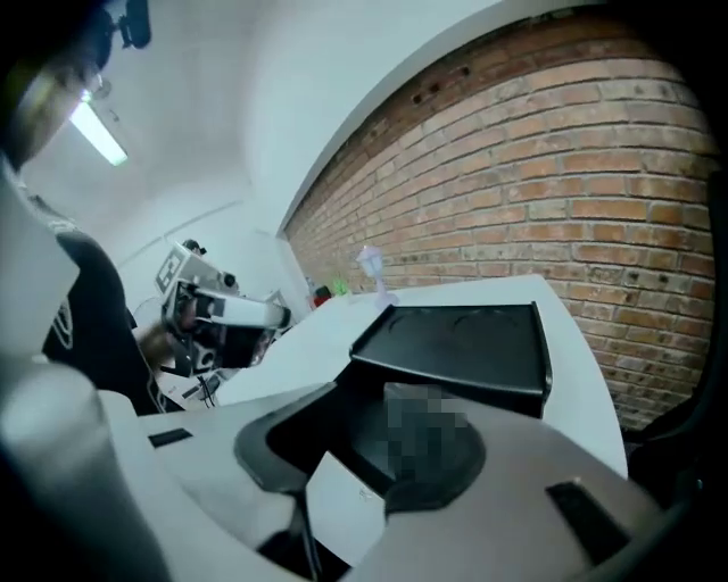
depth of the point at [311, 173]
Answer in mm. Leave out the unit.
860
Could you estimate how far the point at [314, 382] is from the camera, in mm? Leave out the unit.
315
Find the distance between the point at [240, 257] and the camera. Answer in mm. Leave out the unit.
1908
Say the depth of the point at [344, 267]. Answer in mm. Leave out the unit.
1319
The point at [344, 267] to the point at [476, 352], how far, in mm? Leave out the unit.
1216
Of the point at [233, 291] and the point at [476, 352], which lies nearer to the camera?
point at [476, 352]
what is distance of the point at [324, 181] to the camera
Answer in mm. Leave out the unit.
972
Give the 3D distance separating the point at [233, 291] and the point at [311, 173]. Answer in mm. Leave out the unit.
962
